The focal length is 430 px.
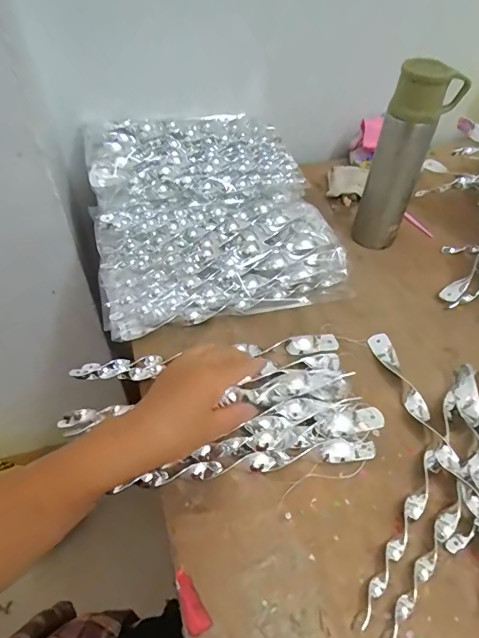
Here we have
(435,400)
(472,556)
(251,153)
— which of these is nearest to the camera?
(472,556)

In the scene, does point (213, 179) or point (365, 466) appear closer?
point (365, 466)

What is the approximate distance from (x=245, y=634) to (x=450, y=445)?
10.23 inches

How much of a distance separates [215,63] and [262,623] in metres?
1.14

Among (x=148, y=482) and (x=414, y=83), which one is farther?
(x=414, y=83)

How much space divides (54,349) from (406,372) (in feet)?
2.09

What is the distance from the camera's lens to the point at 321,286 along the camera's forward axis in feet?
1.88

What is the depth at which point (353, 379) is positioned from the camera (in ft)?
1.61

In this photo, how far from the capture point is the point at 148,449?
0.32m

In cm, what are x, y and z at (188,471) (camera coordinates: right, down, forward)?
(-4.7, 14.2, 39.7)

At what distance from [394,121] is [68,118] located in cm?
65.5

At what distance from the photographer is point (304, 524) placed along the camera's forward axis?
0.38 metres

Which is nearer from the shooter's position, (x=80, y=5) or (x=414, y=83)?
(x=414, y=83)

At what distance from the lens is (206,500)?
0.39 metres

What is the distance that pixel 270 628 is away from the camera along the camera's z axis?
1.088 ft

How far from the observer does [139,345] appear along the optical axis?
51.8cm

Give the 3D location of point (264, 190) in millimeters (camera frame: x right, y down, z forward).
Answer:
(38, -192, 637)

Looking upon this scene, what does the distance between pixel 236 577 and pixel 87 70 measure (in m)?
0.89

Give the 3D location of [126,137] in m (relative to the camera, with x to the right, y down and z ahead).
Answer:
(-0.164, -0.266, 0.624)

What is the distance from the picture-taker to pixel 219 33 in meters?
1.00

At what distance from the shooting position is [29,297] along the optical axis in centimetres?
69.7

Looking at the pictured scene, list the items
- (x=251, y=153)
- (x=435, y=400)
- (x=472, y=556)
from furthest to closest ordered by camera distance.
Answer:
(x=251, y=153) > (x=435, y=400) > (x=472, y=556)

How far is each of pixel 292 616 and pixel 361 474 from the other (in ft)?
0.46
